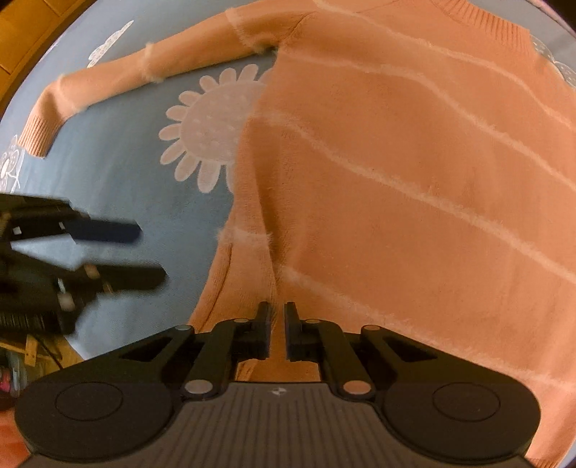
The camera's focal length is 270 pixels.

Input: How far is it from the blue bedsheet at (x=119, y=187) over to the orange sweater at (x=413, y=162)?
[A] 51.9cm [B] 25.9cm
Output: B
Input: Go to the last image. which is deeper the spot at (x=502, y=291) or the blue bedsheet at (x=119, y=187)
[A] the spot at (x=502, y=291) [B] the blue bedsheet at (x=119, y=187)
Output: B
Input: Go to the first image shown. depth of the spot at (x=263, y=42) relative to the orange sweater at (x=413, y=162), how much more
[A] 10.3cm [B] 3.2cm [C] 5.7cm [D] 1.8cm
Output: C
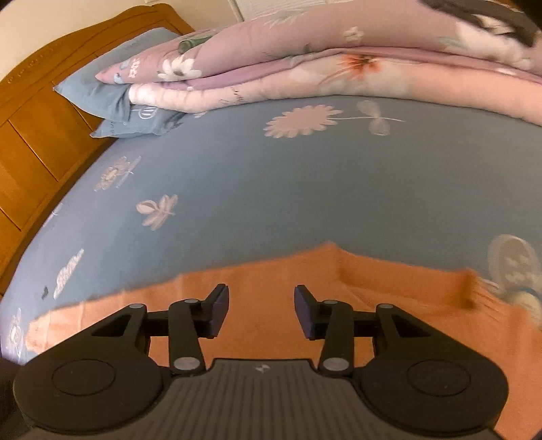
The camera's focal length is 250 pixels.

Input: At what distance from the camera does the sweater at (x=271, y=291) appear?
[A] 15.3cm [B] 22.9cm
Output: B
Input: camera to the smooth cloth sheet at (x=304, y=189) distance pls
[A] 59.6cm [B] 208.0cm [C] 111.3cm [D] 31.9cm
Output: D
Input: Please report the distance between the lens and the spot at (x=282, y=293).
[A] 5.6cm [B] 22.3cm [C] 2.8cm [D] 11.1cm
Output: B
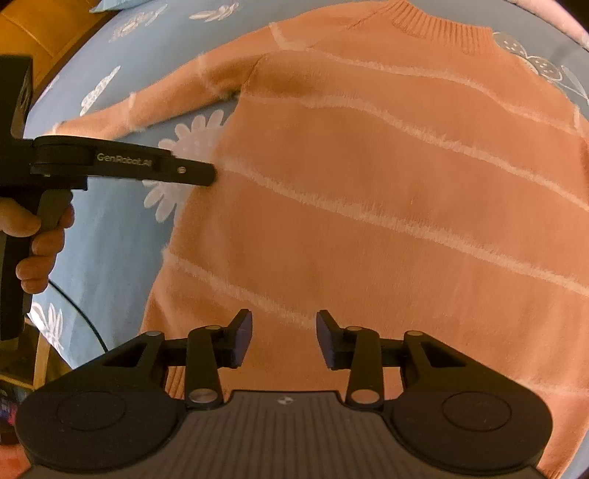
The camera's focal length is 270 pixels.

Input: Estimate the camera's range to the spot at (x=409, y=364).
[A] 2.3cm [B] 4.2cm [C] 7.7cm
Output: C
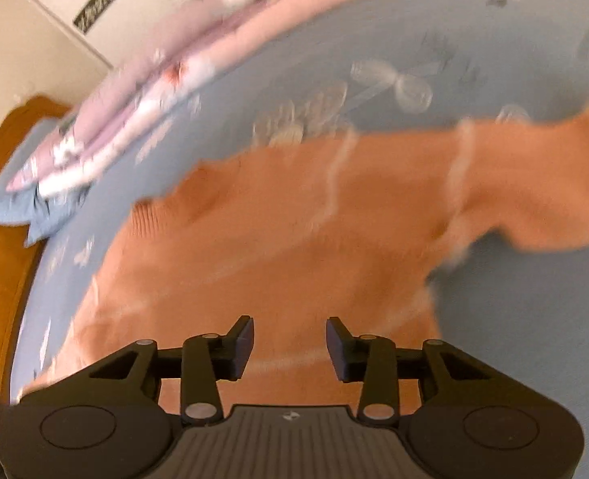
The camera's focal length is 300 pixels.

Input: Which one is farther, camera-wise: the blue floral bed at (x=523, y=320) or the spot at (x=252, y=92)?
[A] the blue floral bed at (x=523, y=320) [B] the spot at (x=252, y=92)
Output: B
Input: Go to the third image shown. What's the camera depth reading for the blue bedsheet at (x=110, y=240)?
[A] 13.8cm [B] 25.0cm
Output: B
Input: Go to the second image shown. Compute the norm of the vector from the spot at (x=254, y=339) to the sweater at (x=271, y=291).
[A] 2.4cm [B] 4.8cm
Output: B
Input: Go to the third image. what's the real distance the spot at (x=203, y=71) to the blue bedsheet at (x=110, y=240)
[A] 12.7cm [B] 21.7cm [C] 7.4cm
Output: B
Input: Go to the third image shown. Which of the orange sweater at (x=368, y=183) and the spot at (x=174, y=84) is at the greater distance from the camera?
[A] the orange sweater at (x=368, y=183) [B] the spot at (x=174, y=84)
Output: B
